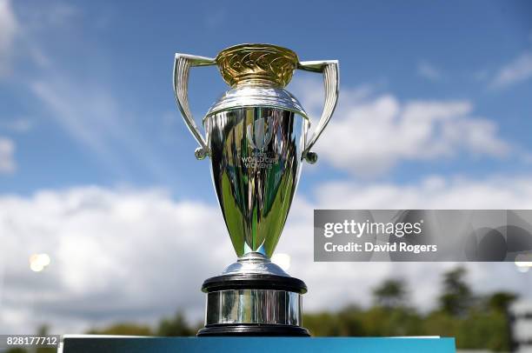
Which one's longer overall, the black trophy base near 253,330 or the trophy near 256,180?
trophy
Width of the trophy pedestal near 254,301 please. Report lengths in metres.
0.15
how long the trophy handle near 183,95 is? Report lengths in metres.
0.18
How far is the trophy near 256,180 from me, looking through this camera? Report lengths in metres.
1.41
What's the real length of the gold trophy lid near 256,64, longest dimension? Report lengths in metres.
0.14
